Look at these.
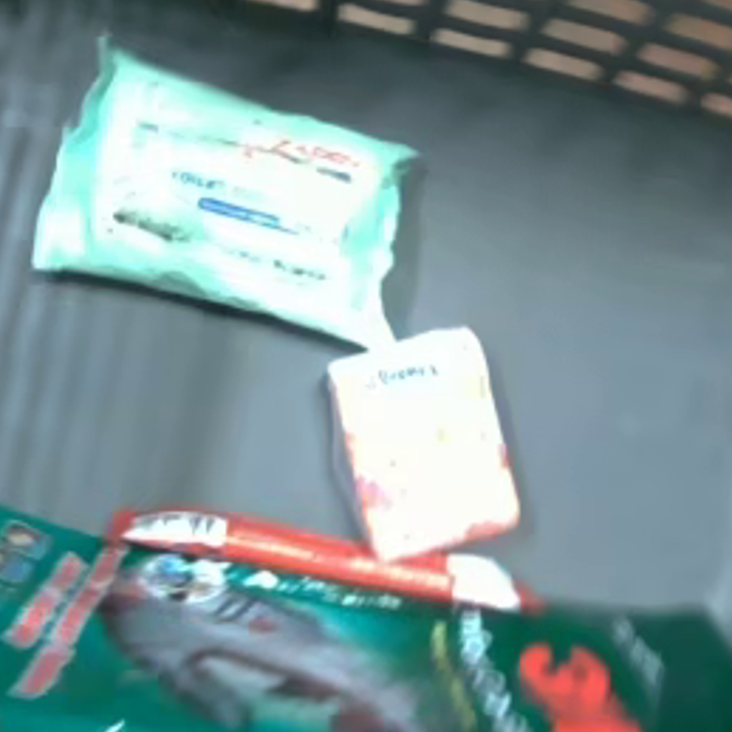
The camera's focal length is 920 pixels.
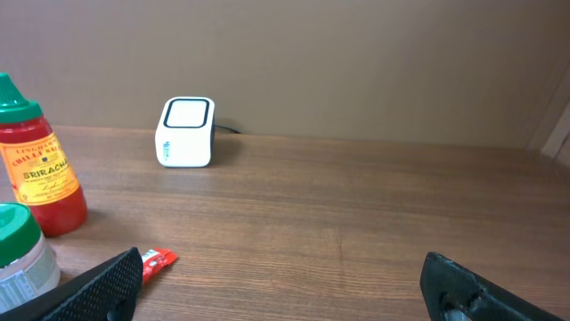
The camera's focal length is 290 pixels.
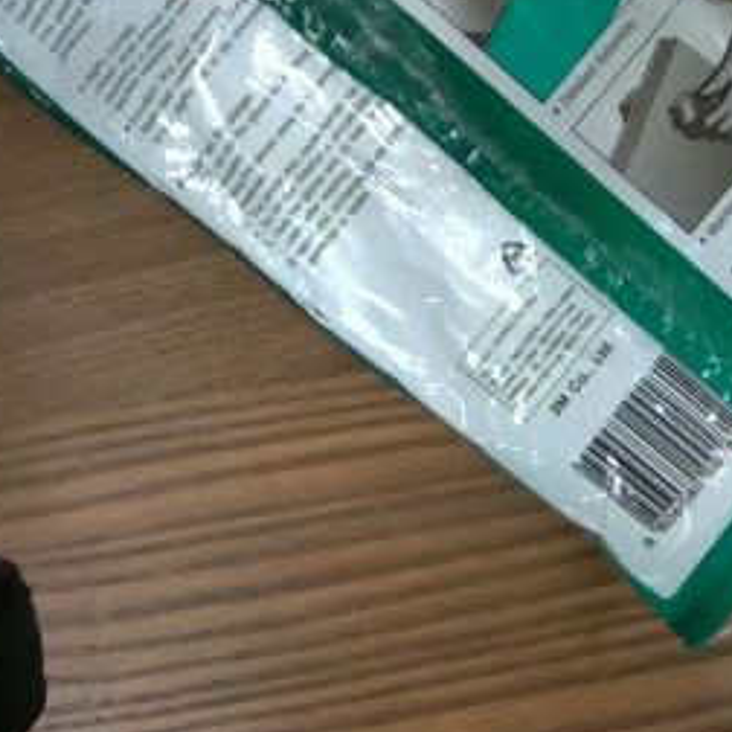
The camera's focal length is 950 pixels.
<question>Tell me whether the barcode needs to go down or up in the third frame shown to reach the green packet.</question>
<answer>up</answer>
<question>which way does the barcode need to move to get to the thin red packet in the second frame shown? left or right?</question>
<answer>right</answer>
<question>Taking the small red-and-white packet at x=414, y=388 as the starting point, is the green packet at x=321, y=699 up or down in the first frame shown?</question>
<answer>down</answer>
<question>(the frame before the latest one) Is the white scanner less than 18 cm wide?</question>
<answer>Yes.</answer>
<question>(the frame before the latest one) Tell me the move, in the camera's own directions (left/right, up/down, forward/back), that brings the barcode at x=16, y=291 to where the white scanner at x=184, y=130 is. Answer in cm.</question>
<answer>right by 5.9, up by 15.6, forward by 24.0</answer>
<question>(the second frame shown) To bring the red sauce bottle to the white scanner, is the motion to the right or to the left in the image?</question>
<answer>right</answer>
